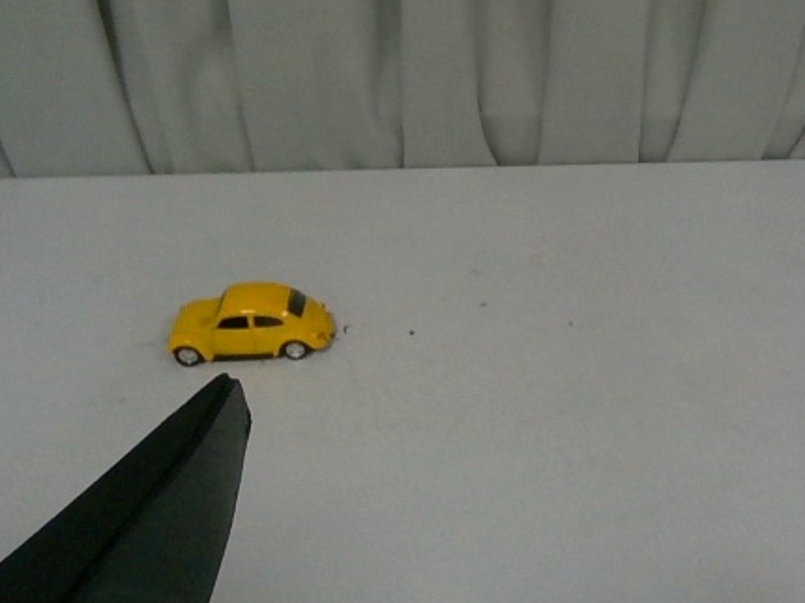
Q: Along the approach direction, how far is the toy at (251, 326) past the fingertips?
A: ~29 cm
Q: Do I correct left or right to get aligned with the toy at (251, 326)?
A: Left
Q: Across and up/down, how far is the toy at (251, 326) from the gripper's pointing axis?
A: Left 13 cm / down 22 cm
